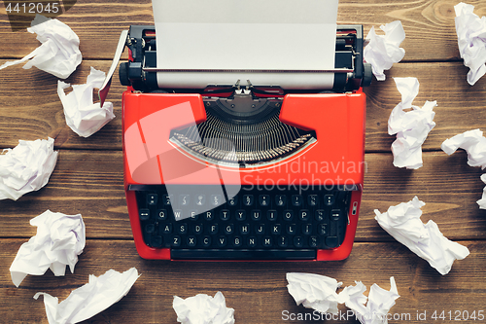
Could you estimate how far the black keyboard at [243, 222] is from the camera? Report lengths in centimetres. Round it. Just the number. 50
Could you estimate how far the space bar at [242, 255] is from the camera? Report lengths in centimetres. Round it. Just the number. 51
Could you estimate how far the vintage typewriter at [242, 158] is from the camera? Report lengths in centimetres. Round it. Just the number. 46
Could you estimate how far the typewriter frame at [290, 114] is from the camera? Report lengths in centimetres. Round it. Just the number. 44
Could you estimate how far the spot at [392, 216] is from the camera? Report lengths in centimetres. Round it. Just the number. 52
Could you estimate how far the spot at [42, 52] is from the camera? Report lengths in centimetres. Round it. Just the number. 54
